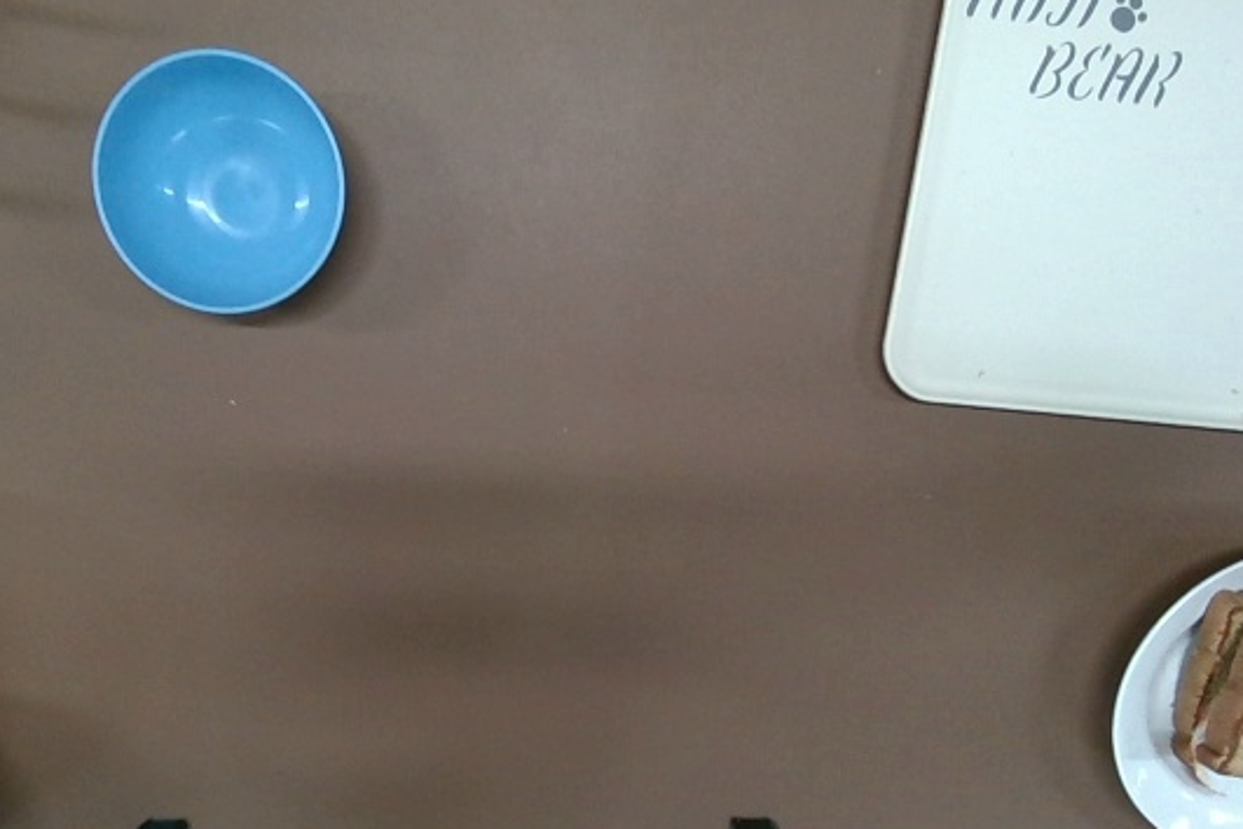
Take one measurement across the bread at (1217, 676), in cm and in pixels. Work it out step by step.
Physical size ≈ 10.8 cm
Opposite edges: (1217, 595), (1217, 771)
Size in pixels = 771 - 595 = 176 px
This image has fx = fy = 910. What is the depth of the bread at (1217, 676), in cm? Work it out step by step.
Distance = focal length · physical size / size in pixels = 910 · 10.8 / 176 = 55.8 cm
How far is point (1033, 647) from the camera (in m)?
0.600
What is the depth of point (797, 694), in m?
0.609
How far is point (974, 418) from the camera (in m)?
0.565
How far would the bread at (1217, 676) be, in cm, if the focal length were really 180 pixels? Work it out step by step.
Distance = focal length · physical size / size in pixels = 180 · 10.8 / 176 = 11.0 cm
